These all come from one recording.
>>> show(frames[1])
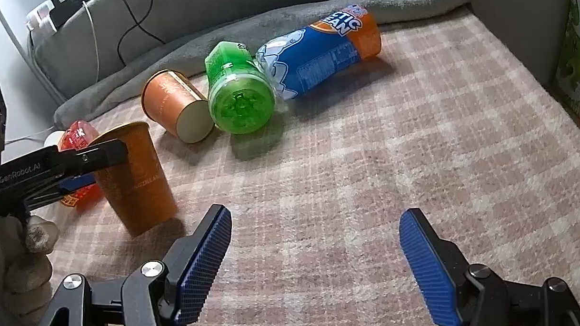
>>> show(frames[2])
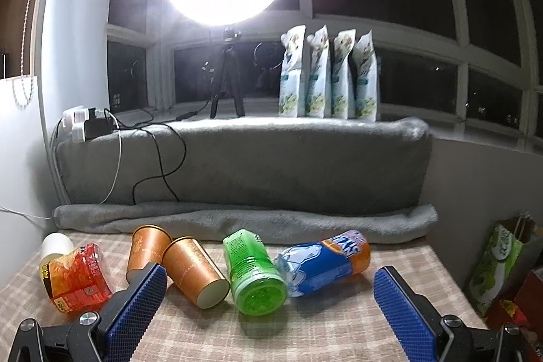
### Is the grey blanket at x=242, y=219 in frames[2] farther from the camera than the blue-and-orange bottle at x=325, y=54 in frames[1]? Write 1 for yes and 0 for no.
1

